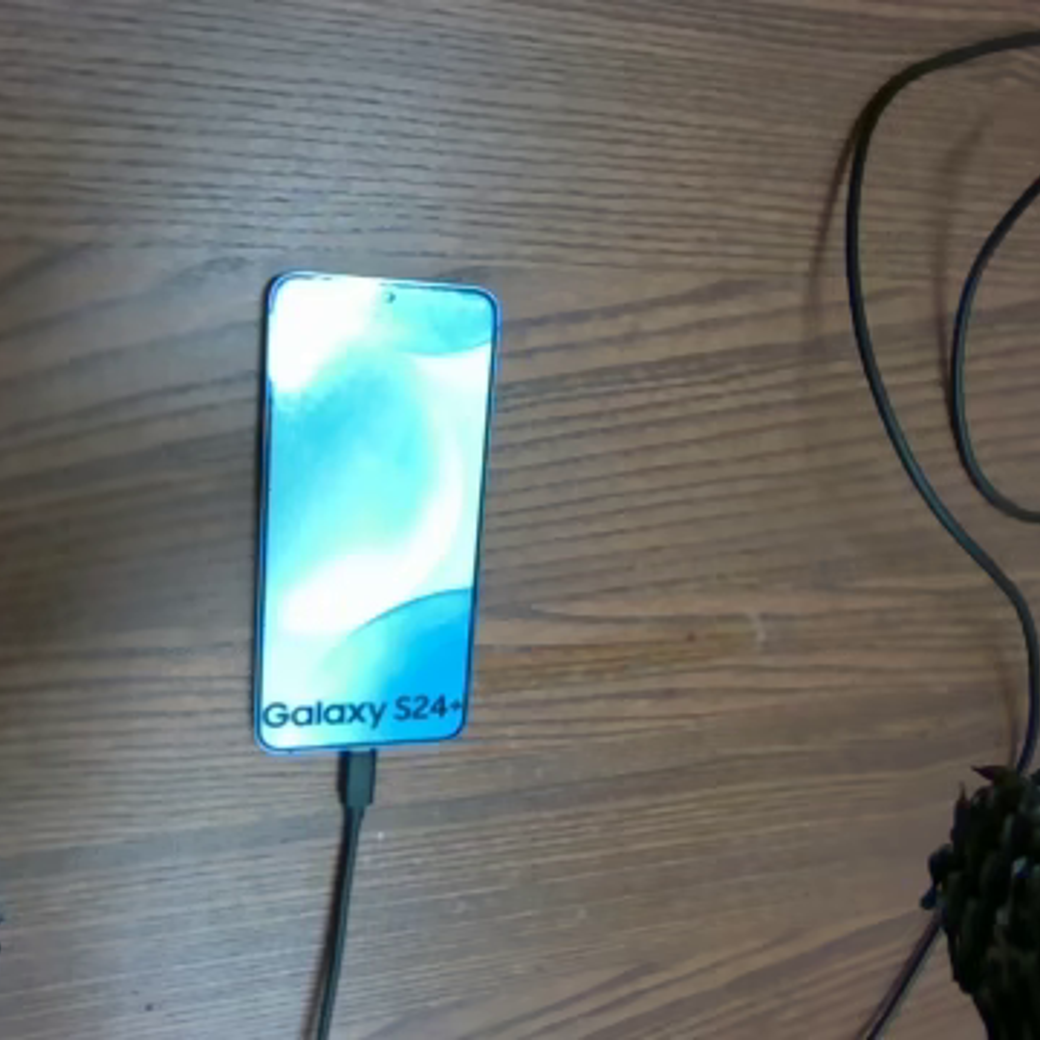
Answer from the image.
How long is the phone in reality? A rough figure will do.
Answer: 16 cm
